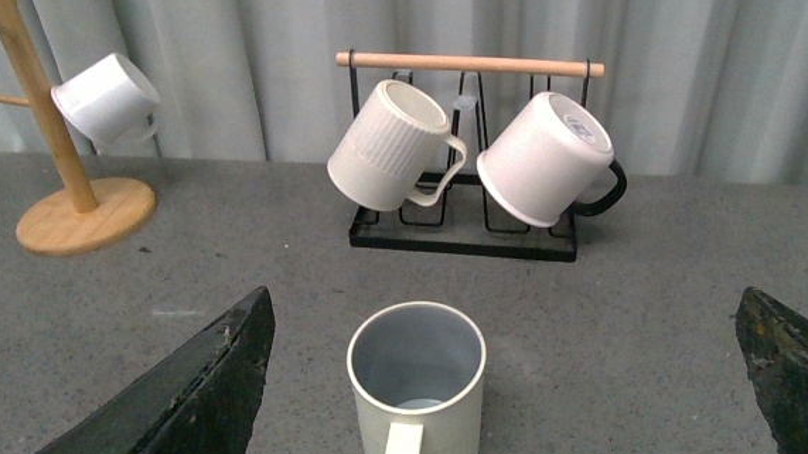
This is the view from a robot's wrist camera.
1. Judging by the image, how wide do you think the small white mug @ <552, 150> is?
11.0 cm.
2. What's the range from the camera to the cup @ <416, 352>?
38.4 cm.
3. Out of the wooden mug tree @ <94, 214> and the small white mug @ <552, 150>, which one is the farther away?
The wooden mug tree.
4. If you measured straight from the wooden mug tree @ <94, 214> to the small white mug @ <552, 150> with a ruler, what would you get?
48.5 cm.
